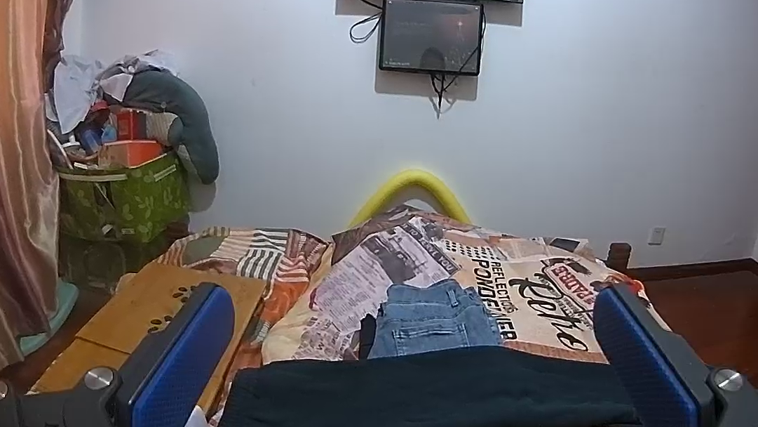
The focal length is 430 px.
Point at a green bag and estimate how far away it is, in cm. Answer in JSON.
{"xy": [120, 204], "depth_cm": 132.9}
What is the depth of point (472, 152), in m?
1.799
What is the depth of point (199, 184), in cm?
179.2
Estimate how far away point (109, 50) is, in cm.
163.7
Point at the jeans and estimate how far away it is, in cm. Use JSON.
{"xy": [444, 314], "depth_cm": 70.4}
